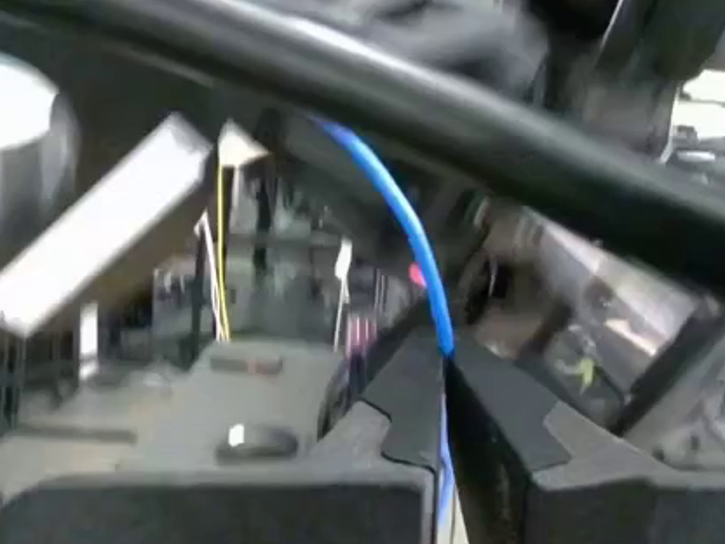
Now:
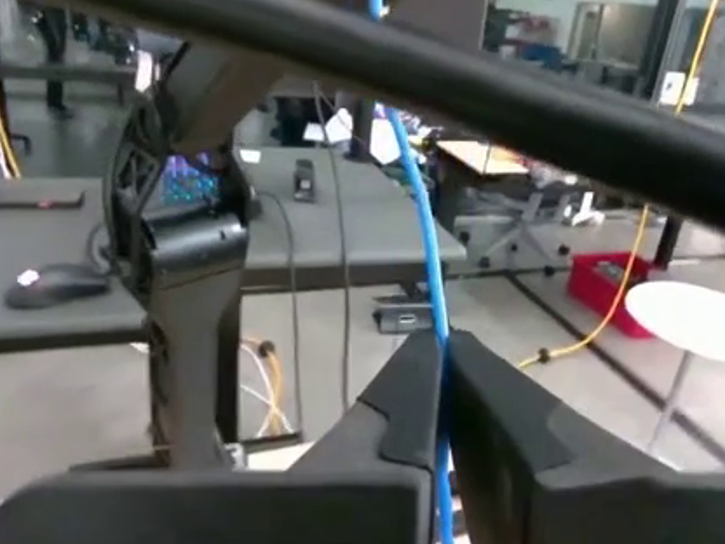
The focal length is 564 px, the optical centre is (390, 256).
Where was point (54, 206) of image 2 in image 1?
[259, 370]
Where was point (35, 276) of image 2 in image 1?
[241, 431]
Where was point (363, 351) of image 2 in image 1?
hidden
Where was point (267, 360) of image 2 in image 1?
hidden
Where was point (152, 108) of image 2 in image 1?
moved
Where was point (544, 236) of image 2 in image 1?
out of view
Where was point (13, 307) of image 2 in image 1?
[221, 459]
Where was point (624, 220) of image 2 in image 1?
out of view
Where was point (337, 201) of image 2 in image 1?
hidden
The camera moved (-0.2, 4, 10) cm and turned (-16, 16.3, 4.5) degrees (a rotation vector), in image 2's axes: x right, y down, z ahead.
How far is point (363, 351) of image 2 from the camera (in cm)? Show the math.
Match in image 1: hidden, so can't triangulate
Depth: about 232.3 cm
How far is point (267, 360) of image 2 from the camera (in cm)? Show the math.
Match in image 1: hidden, so can't triangulate
Depth: about 220.9 cm
